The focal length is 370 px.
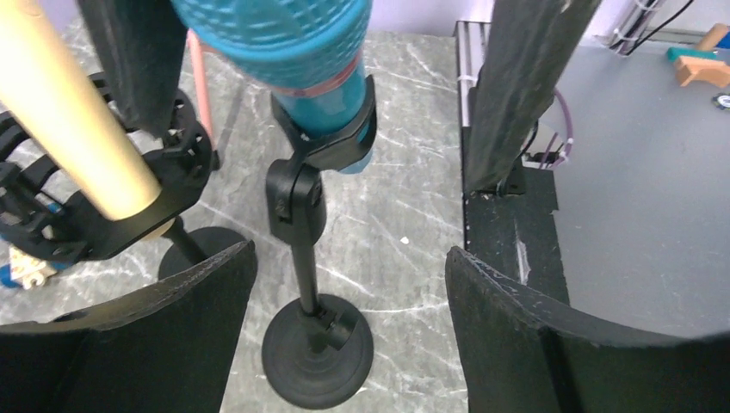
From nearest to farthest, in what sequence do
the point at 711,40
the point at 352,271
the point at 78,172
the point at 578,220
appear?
the point at 78,172 < the point at 352,271 < the point at 578,220 < the point at 711,40

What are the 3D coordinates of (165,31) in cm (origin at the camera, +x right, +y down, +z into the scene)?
(-4.5, -4.0, 8.3)

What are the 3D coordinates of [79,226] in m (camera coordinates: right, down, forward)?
(-0.147, 0.009, 0.190)

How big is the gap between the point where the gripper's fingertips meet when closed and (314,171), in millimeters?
35

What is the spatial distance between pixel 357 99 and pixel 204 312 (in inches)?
3.28

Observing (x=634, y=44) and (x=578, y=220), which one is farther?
(x=634, y=44)

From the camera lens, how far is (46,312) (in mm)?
403

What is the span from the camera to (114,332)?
0.220ft

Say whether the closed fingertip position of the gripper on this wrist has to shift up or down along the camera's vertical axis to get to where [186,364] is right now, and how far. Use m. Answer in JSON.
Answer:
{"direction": "down", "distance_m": 0.022}

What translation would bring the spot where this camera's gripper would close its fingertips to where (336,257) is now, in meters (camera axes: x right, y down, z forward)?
(-0.027, 0.041, 0.298)

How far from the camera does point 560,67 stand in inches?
2.68

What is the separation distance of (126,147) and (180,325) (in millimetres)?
130

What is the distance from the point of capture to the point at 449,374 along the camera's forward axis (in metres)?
0.383

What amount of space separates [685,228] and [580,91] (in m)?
0.262

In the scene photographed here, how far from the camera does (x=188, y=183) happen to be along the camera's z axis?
18.9cm

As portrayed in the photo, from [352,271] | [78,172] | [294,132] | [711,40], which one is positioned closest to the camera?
[294,132]

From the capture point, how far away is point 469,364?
0.115 metres

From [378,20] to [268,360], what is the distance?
24.29 inches

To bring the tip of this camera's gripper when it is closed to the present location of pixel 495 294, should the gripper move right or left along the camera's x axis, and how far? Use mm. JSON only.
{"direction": "right", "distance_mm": 39}

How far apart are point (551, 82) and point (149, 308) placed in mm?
95

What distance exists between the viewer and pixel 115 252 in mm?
177

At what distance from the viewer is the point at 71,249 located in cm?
16.8

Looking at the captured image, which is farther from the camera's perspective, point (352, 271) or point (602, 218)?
point (602, 218)

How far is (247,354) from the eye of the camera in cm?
38.7

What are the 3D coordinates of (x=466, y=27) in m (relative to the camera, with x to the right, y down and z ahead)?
(0.191, -0.340, 0.692)

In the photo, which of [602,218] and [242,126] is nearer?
[602,218]

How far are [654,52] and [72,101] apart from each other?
34.15 inches
